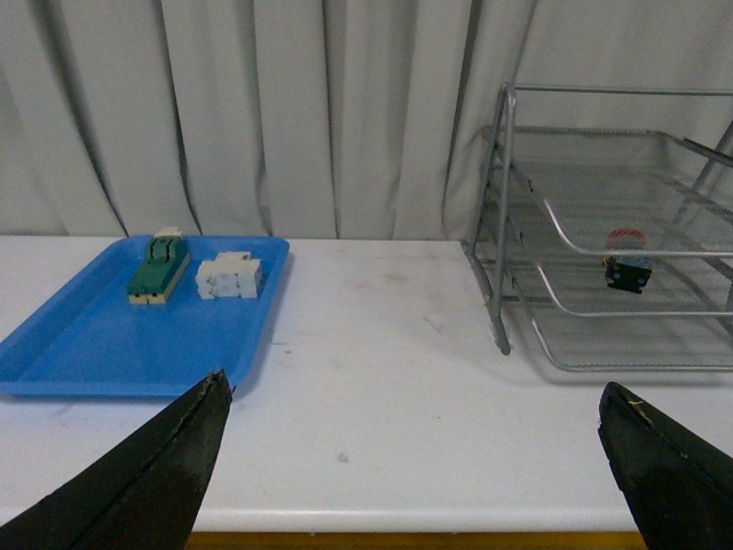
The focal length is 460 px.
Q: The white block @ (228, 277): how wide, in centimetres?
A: 8.0 centimetres
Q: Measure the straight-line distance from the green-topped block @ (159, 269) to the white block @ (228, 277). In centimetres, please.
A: 9.8 centimetres
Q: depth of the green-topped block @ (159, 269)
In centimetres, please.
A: 58.9 centimetres
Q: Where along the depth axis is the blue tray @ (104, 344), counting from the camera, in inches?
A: 20.3 inches
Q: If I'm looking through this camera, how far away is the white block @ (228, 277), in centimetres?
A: 56.9 centimetres
